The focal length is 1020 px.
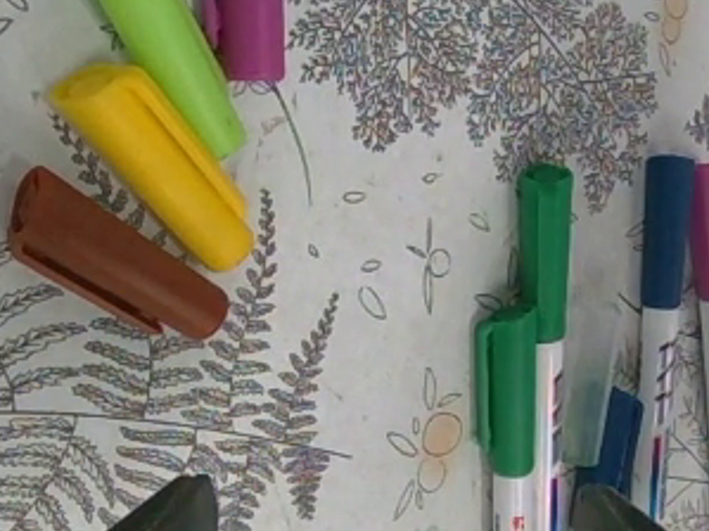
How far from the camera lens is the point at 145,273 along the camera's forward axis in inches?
6.90

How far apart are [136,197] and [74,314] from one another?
23 millimetres

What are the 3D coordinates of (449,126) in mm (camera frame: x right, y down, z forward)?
(21, -30, 229)

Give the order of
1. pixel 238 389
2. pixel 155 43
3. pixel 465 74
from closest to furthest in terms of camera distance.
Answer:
1. pixel 155 43
2. pixel 238 389
3. pixel 465 74

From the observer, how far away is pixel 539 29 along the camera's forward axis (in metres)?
0.243

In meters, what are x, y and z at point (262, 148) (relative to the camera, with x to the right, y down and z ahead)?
(-0.017, -0.022, 0.199)

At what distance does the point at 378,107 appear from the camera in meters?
0.215

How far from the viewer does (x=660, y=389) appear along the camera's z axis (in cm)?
29.5

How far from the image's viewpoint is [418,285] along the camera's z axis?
229mm

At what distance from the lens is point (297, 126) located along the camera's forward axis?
203 millimetres

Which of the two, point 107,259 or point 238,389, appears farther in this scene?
point 238,389

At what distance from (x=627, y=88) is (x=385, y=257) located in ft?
0.294

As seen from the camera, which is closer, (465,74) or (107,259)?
(107,259)

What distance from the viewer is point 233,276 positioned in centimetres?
19.9

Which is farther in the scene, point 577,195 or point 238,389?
point 577,195

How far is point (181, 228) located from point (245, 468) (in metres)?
0.054

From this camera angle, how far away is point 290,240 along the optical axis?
206mm

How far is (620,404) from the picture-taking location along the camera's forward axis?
0.885ft

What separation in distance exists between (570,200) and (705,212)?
63 millimetres

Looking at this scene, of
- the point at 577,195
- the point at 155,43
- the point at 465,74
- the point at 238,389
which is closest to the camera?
the point at 155,43

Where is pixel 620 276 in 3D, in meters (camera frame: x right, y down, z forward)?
(0.073, 0.003, 0.277)

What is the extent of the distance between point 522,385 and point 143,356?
0.311ft

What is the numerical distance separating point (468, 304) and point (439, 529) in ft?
0.183
